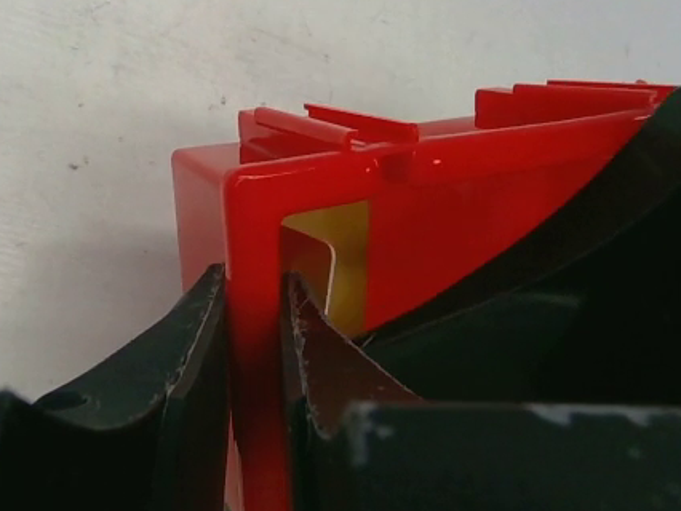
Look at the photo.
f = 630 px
Q: From where the camera stands, is the point at 544,34 or the point at 120,171 closer?
1. the point at 120,171
2. the point at 544,34
A: 1.
Q: Tell me the depth offset from the point at 291,377 to the point at 79,55.
1. 0.072 metres
2. 0.115 metres
3. 0.290 metres
4. 0.182 metres
A: 4.
Q: Find the difference in distance from the camera, the point at 151,238 versus the point at 330,350.
1. 0.122 metres
2. 0.273 metres
3. 0.183 metres
A: 3.
